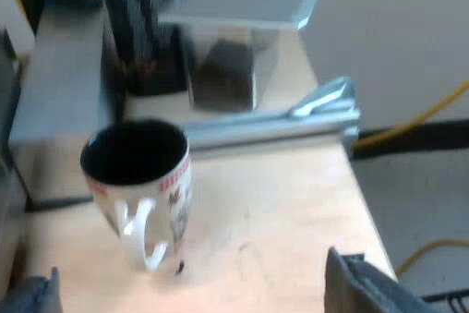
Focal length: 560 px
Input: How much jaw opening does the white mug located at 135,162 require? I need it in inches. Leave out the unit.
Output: 2.8
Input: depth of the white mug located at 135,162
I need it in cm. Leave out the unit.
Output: 46.1
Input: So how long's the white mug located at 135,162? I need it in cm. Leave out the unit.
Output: 10.7
